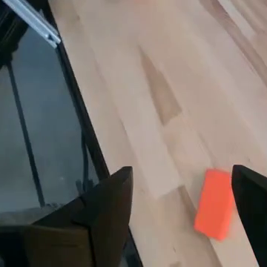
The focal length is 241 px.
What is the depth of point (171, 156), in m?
0.27
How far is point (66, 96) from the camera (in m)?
0.39
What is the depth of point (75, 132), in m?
0.36
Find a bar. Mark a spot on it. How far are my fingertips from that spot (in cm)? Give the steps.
Where the fingertips would meet: at (186, 175), depth ≈ 10.9 cm
Bar: at (215, 204), depth ≈ 22.3 cm
Ahead = object depth − fingertip depth = 22.3 − 10.9 = 11.4 cm
Right of the fingertips ≈ 3.8 cm
Down from the fingertips ≈ 4.6 cm
Straight-line distance = √(ahead² + right² + down²) = √(11.4² + 3.8² + 4.6²) = 12.9 cm
